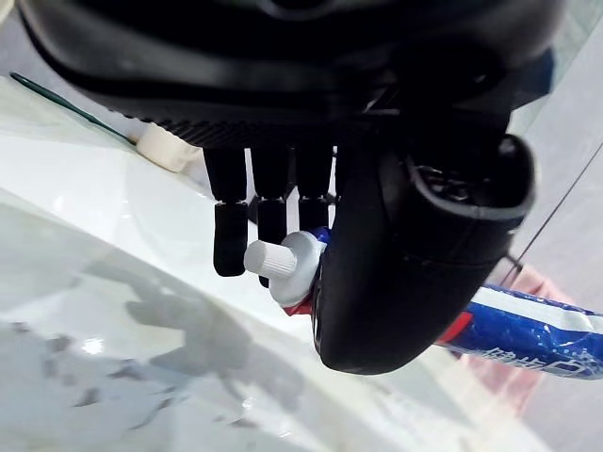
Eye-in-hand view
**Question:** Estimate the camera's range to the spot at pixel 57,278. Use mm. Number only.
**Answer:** 125

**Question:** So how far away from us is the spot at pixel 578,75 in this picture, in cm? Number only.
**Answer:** 65.3

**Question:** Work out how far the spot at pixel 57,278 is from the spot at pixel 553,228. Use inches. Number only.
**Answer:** 38.0

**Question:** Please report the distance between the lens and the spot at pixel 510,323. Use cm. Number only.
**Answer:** 10.7

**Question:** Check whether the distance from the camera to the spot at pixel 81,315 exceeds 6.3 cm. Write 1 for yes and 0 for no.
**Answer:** 1

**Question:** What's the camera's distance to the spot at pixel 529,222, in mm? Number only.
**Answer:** 743

